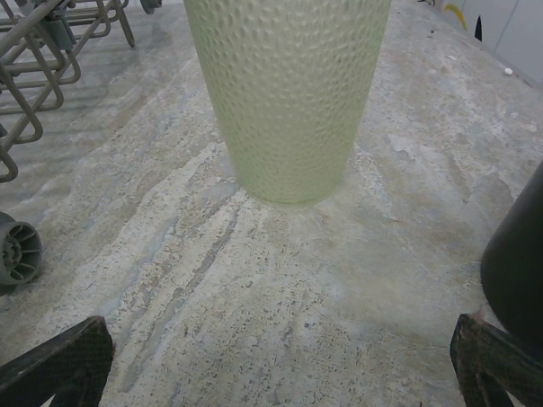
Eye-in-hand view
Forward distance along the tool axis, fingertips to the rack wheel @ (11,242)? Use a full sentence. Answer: The rack wheel @ (11,242) lies ahead of the gripper tips, along the gripper axis, by 5.1 cm.
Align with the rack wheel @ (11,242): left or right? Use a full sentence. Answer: With respect to the fingers, the rack wheel @ (11,242) is located on the left.
